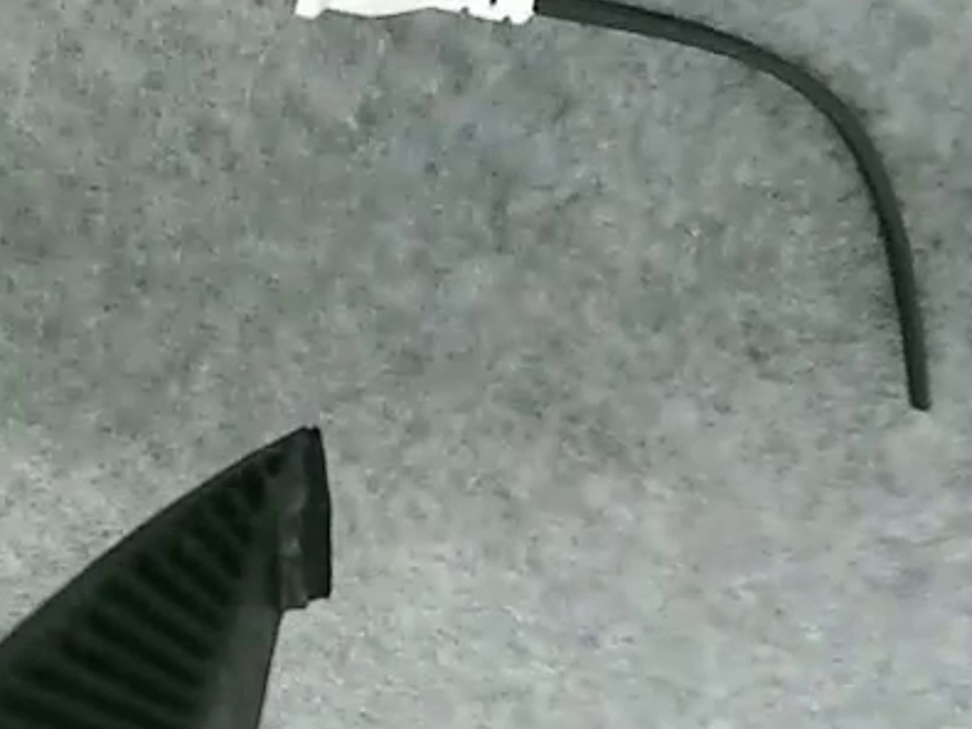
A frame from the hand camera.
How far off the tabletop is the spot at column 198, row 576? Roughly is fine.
5 inches.

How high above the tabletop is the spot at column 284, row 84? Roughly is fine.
0 inches.

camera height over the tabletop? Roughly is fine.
8 inches.

